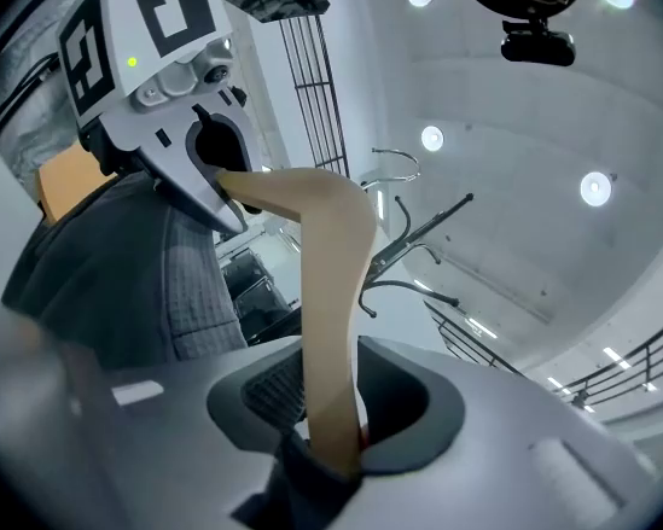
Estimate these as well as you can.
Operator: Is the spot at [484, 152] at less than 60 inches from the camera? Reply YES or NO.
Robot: NO
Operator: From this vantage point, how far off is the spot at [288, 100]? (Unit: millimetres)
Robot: about 2495 millimetres
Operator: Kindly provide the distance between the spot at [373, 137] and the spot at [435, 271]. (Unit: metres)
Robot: about 4.619 metres
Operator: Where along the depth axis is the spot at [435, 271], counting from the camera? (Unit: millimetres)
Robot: about 5627 millimetres
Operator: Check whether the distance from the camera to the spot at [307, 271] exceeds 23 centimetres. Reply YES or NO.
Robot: NO
